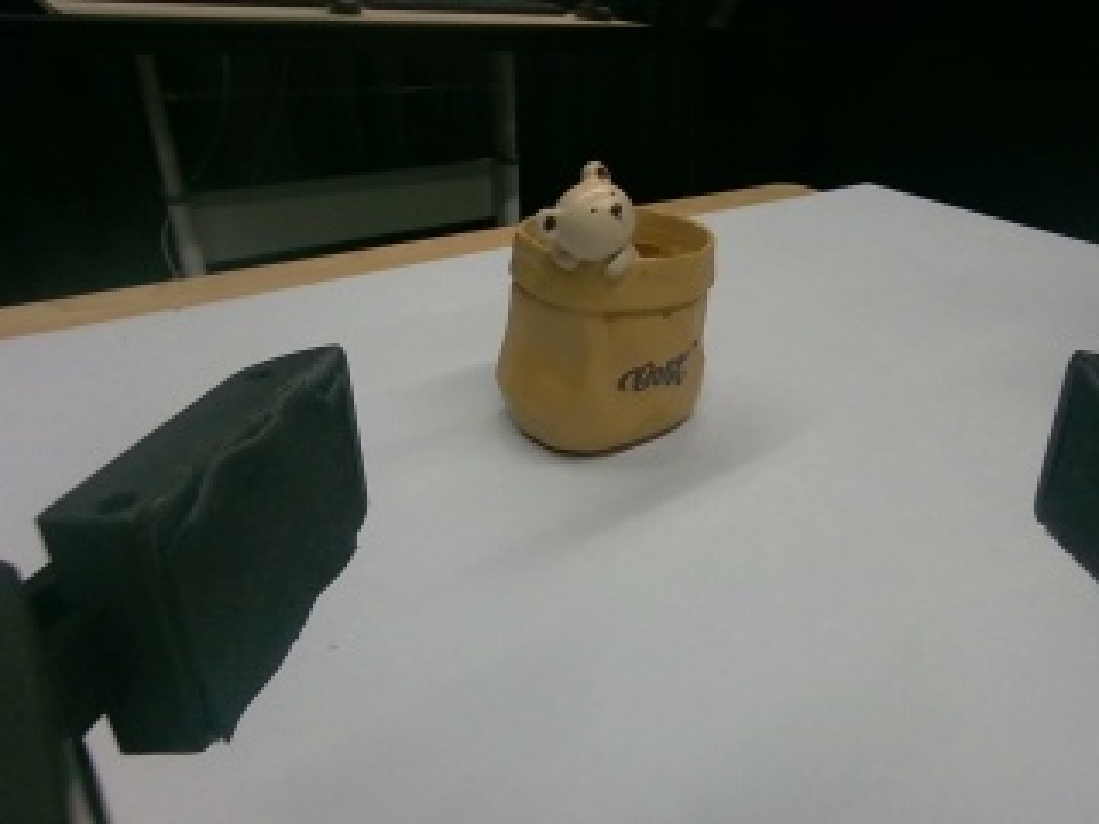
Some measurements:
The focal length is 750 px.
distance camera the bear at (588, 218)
238 millimeters.
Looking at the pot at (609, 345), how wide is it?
76 millimeters.
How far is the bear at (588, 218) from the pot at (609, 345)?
48 millimeters.
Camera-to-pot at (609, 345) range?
266 millimeters.
